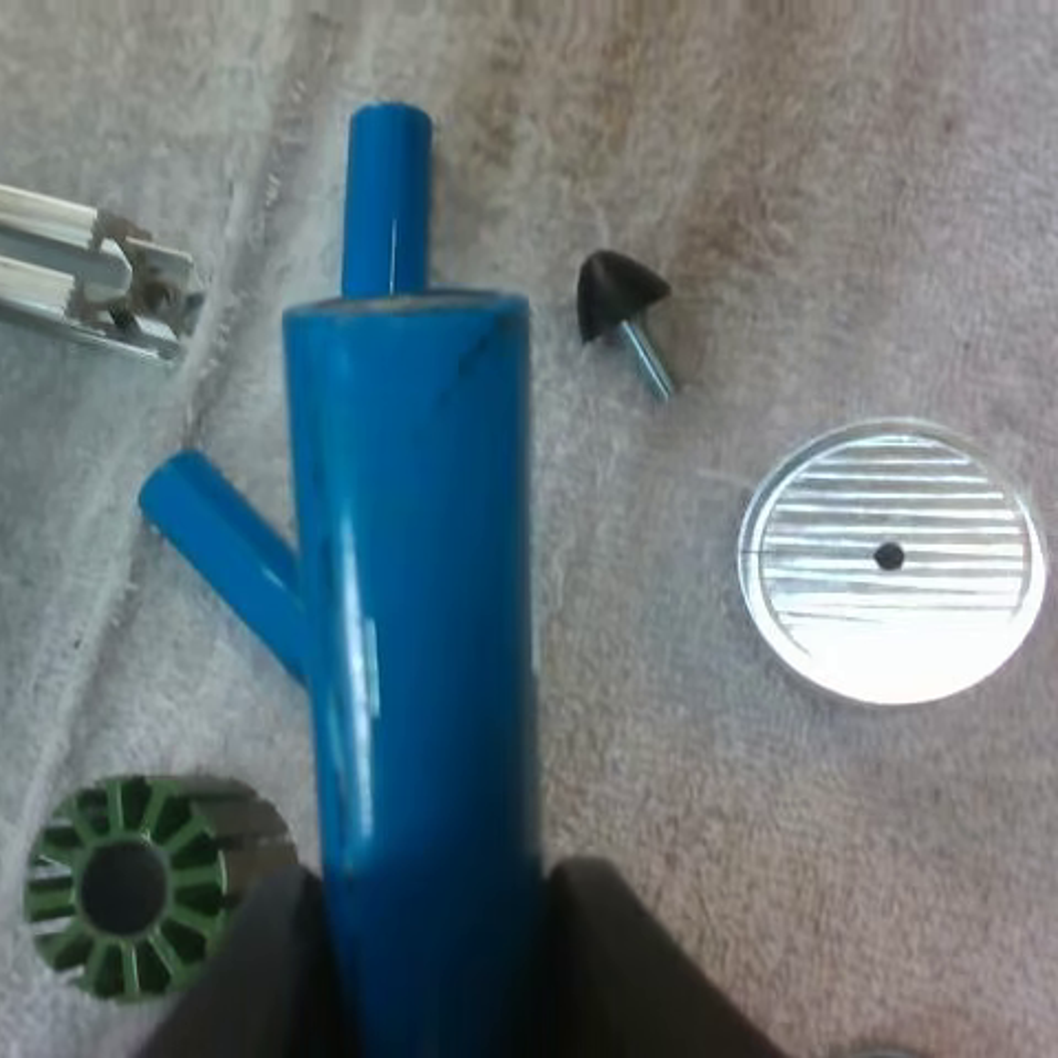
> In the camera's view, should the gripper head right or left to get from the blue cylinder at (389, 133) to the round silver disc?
right
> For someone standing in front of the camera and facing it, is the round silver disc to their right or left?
left
